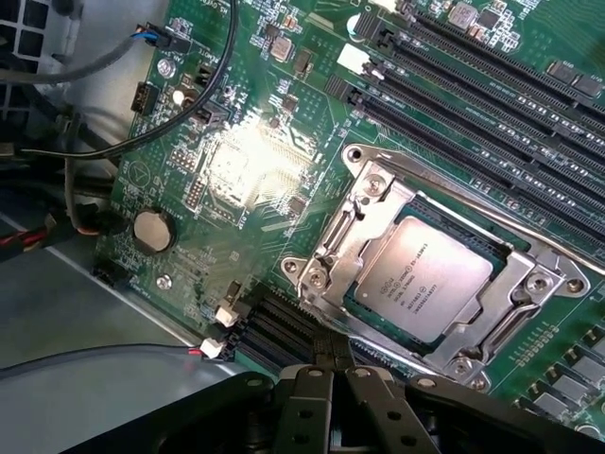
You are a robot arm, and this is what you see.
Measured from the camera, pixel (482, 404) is 8.9 centimeters away.
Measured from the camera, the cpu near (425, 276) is 14.1 centimeters away.
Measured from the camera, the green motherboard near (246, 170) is 15.9 centimeters away.
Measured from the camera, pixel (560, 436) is 7.5 centimeters away.
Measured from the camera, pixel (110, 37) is 17.6 centimeters away.
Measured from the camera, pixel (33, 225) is 20.0 centimeters away.
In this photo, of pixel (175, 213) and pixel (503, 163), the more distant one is pixel (175, 213).
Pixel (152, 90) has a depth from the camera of 15.7 centimeters.
